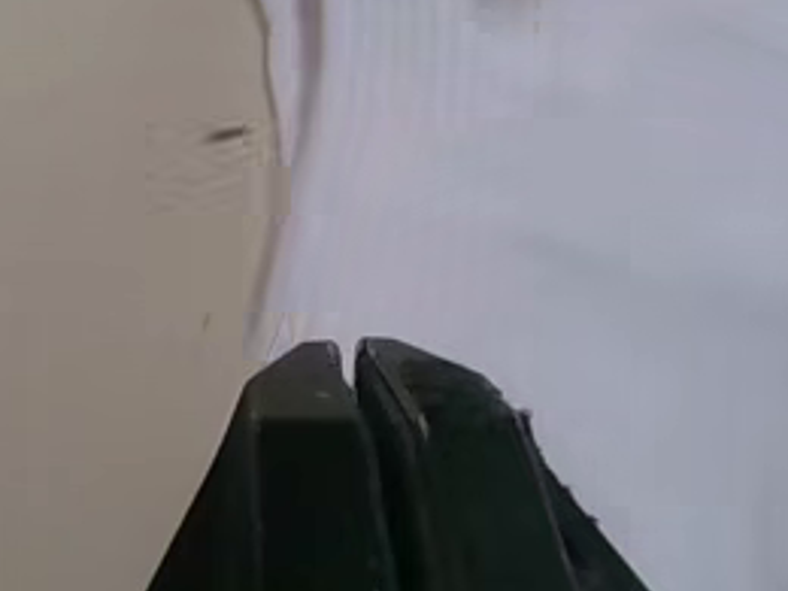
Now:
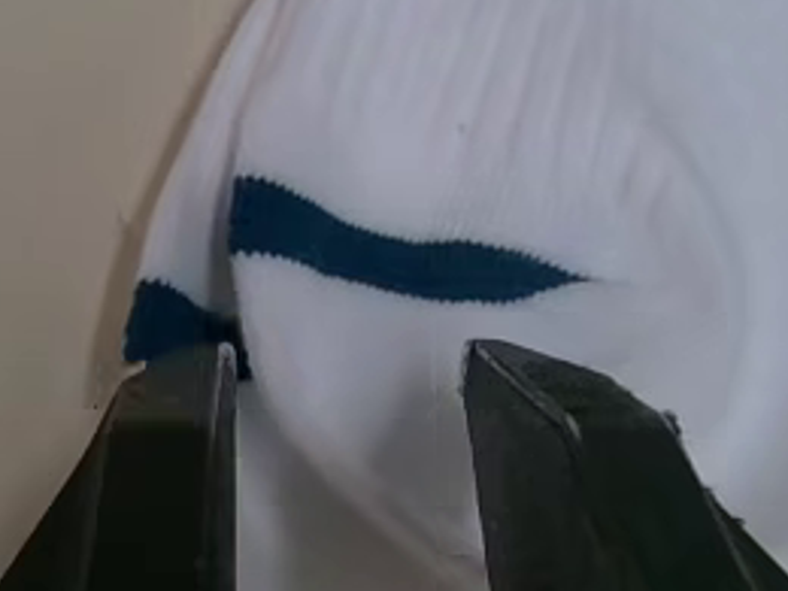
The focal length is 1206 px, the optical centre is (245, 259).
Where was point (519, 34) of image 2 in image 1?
hidden
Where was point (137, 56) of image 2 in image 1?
out of view
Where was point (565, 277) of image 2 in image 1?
out of view
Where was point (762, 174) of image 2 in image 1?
out of view
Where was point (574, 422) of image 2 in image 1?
on the gripper
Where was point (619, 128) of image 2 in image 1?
out of view
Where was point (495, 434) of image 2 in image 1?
on the gripper
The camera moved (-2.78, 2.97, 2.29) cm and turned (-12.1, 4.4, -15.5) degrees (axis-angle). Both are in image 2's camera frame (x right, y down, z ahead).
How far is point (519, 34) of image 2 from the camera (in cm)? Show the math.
Match in image 1: hidden, so can't triangulate
Depth ~ 12.9 cm
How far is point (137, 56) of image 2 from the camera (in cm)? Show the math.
Match in image 1: out of view, so can't triangulate
Depth ~ 14.5 cm
